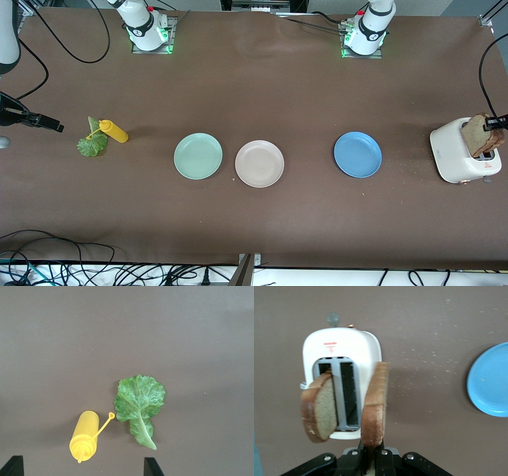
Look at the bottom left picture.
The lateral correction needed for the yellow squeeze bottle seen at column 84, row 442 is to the left.
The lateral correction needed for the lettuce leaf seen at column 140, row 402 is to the right.
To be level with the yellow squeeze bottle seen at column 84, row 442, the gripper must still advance 17.7 centimetres.
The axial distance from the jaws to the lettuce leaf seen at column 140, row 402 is 29.5 centimetres.
